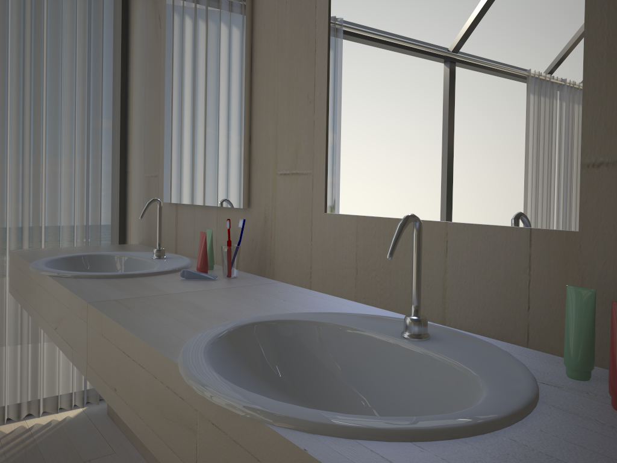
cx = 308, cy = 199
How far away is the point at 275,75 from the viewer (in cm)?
156

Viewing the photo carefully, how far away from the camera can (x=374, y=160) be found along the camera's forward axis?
1233 millimetres

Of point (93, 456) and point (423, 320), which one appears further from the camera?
point (93, 456)

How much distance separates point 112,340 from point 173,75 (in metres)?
1.32

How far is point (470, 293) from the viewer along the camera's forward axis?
1.01 metres

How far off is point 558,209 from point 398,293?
0.40 metres

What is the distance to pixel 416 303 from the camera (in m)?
0.93

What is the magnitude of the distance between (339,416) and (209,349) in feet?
1.08

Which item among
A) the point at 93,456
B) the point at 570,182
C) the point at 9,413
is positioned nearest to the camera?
the point at 570,182

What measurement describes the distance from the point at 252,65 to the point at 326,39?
1.22ft

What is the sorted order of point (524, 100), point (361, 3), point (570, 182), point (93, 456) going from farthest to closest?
1. point (93, 456)
2. point (361, 3)
3. point (524, 100)
4. point (570, 182)

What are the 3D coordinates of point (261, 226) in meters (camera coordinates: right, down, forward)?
(-0.14, 0.08, 1.62)

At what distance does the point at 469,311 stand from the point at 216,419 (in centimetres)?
54

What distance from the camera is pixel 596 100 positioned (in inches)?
32.6

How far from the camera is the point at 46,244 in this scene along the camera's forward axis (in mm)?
2366

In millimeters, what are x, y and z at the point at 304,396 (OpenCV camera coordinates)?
(-7, 361, 978)

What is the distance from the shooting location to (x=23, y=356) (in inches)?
90.4

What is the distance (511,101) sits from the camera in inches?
37.5

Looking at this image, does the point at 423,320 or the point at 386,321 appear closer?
the point at 423,320

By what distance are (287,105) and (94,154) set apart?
1326mm

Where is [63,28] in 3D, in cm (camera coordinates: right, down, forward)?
(-110, -77, 239)

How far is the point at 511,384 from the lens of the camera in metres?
0.71

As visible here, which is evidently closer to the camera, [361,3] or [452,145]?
[452,145]
